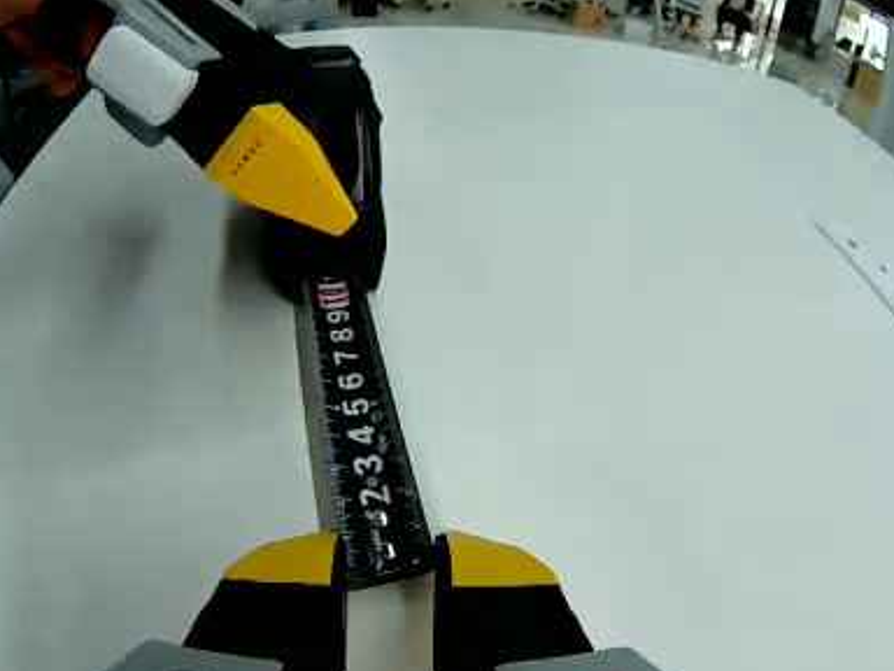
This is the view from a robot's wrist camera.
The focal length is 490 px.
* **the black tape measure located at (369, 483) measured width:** 25 millimetres
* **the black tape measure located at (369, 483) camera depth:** 120 millimetres
